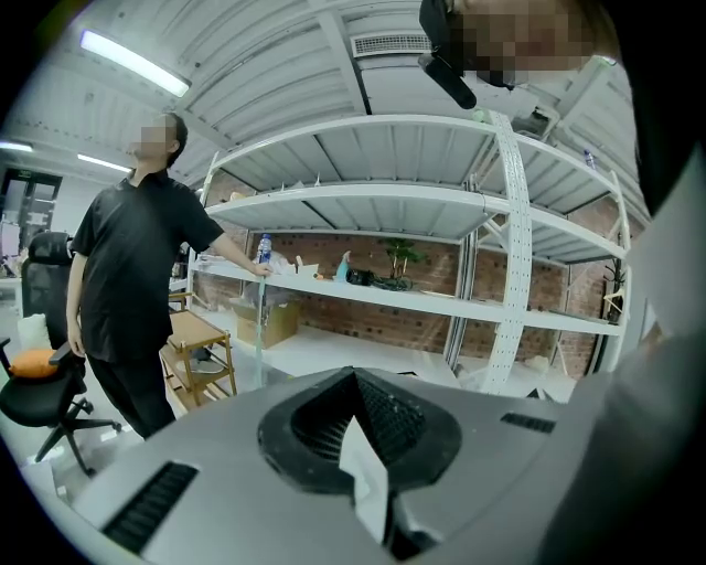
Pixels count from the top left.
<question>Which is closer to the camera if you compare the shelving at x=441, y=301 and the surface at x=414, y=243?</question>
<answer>The shelving at x=441, y=301</answer>
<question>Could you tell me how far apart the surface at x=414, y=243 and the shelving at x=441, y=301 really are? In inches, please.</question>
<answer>29.6 inches</answer>
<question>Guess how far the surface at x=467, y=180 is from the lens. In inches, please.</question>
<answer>38.7 inches</answer>
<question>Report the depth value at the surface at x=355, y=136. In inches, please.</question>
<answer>29.6 inches</answer>
